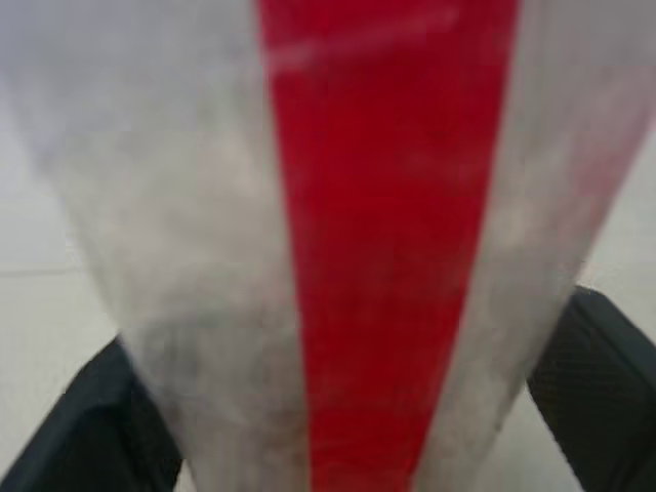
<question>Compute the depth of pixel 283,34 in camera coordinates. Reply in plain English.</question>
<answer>Pixel 283,34 sits about 119 mm away.</answer>
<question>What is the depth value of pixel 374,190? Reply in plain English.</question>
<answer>Roughly 91 mm from the viewpoint.</answer>
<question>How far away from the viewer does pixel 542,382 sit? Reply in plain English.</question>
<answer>Somewhere near 75 mm.</answer>
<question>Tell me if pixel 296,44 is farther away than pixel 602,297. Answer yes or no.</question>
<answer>Yes</answer>
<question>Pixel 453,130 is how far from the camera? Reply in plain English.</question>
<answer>It's about 99 mm away.</answer>
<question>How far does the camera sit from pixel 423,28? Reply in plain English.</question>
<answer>Its depth is about 103 mm.</answer>
